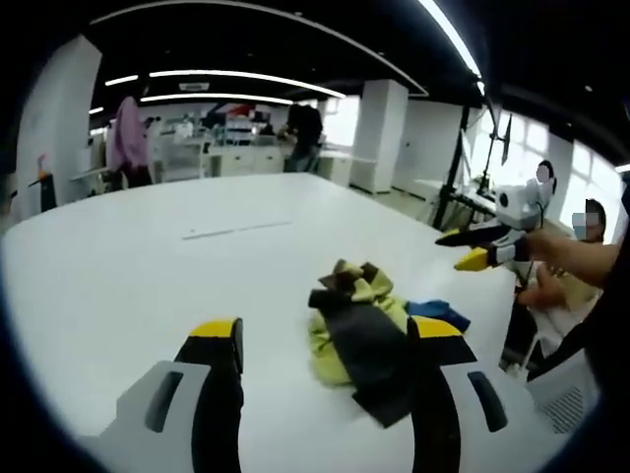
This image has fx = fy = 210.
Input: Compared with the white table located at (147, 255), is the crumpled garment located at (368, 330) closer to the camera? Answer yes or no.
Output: Yes.
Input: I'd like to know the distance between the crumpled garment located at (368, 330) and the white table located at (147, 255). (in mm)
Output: 434 mm.
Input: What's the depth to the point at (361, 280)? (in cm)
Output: 27.3 cm.
